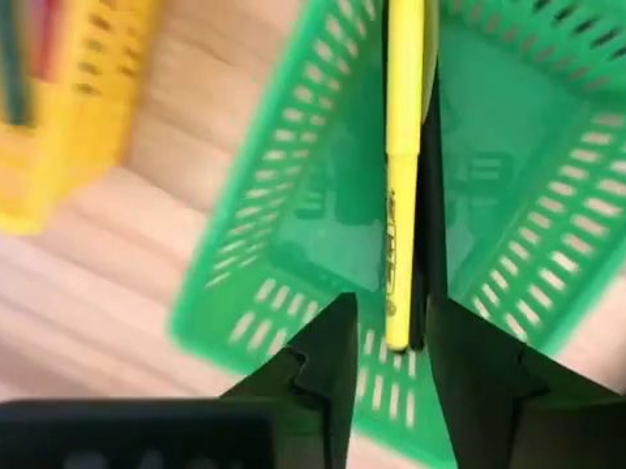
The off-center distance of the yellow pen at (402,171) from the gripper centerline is five millimetres right.
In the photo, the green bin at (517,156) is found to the right of the gripper.
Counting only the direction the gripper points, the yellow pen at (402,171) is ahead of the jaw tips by forty-seven millimetres.
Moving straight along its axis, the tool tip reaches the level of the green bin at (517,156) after seventy-four millimetres.
